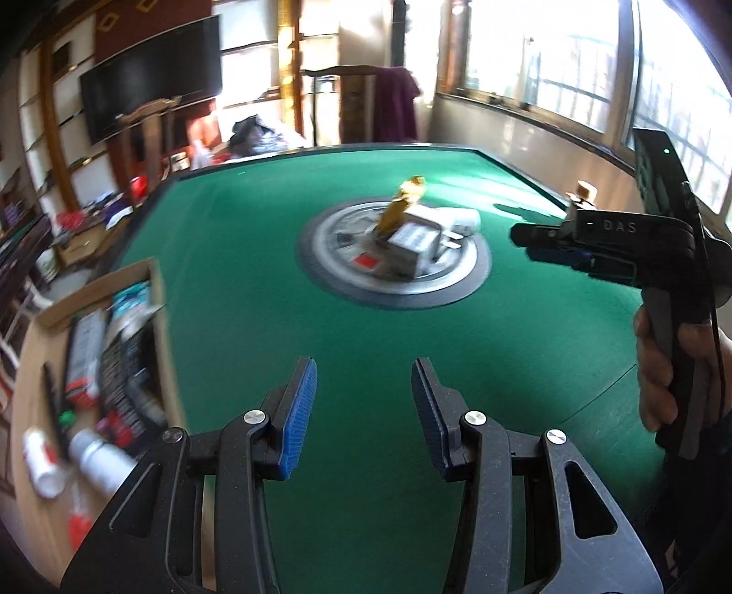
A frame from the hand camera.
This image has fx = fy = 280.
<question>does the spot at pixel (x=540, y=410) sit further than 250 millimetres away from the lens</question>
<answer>no</answer>
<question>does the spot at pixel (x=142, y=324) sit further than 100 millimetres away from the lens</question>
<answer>yes</answer>
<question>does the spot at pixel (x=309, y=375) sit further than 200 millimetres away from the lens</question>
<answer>no</answer>
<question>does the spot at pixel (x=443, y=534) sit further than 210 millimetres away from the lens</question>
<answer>no</answer>
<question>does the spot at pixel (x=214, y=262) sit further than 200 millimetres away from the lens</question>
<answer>yes</answer>
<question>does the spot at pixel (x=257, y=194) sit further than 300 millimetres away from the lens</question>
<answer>yes</answer>
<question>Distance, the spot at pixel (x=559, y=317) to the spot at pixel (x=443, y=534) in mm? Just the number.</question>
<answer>235</answer>
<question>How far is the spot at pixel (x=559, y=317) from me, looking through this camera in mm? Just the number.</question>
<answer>244</answer>
